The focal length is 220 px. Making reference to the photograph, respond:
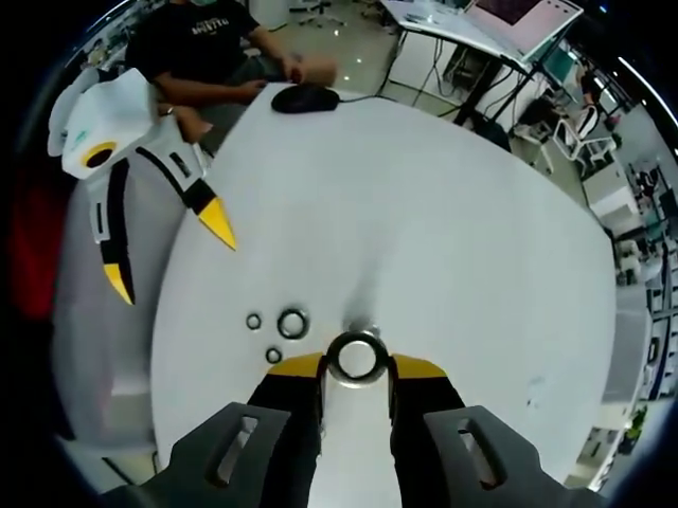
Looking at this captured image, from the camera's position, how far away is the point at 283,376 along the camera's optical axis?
7.9cm

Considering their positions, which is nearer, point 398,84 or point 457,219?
point 457,219

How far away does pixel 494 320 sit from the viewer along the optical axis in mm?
256

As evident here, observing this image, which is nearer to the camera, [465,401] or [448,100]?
[465,401]

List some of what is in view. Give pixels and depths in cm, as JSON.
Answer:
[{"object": "black mouse", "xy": [306, 98], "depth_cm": 28.7}]

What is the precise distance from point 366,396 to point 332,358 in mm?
139

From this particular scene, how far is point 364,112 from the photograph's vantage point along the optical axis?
1.039 feet

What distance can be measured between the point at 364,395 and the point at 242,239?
0.750 feet

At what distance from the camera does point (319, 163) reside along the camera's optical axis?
0.281 metres

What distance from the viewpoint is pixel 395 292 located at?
9.87 inches

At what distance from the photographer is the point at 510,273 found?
0.906 ft

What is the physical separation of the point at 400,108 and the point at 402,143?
0.096m

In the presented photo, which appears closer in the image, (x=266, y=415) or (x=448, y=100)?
(x=266, y=415)

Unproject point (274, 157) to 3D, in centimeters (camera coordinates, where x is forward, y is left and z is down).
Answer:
(27.8, 10.0, -13.9)

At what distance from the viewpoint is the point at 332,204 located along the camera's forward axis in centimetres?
26.8

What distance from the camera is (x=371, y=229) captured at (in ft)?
0.873

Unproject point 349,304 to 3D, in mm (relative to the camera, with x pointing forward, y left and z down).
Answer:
(242, -2, 50)

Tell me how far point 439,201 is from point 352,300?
180 mm
